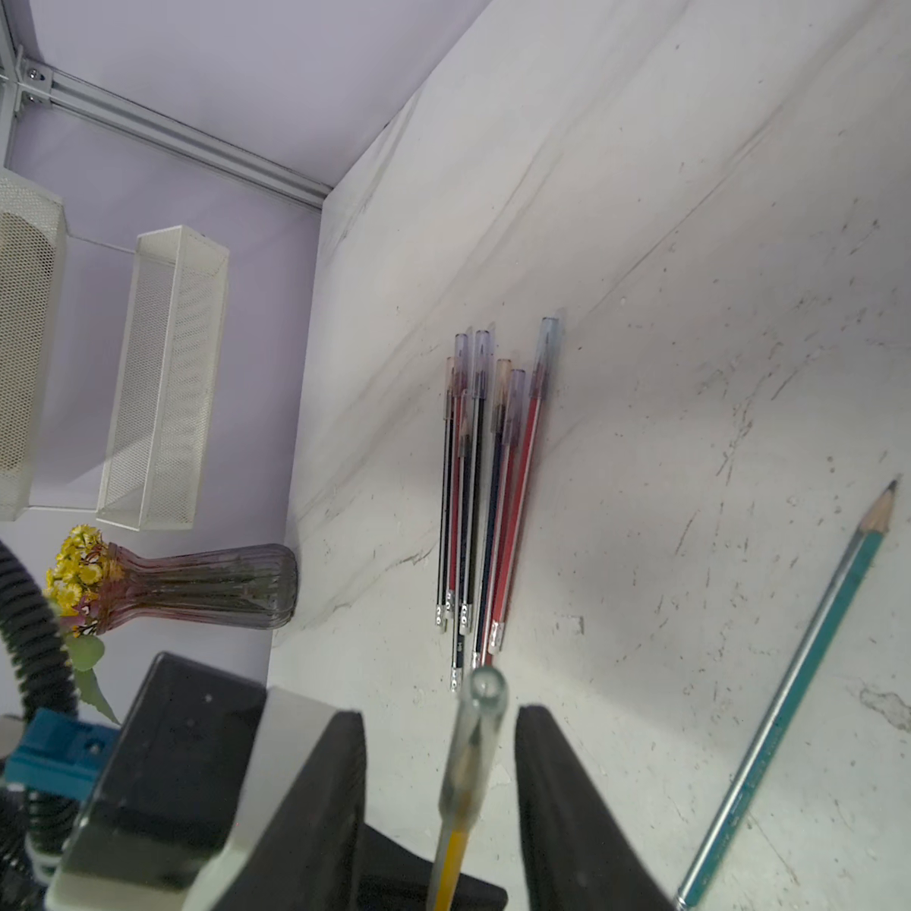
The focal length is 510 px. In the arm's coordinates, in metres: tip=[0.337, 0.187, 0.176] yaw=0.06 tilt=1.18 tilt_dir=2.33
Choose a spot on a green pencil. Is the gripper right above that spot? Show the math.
Green pencil: at (795, 687)
Where the gripper would land: (828, 690)
Gap right in the picture ≈ -0.009 m
Gap up in the picture ≈ 0.001 m
Picture right, in the arm's axes = (cos(yaw), sin(yaw)) = (cos(0.06), sin(0.06)) = (0.998, 0.060)
Picture up, in the arm's axes = (-sin(yaw), cos(yaw)) = (-0.060, 0.998)
Move = gap right × picture right + gap up × picture up = -0.009 × (0.998, 0.060) + 0.001 × (-0.060, 0.998) = (-0.009, 0.000) m
Target = tip + move = (0.337, 0.187) + (-0.009, 0.000) = (0.328, 0.187) m
Distance to move = √((-0.009)² + 0.000²) = 0.009 m
Lined up (within 0.02 m)? 0.009 < 0.02, so yes
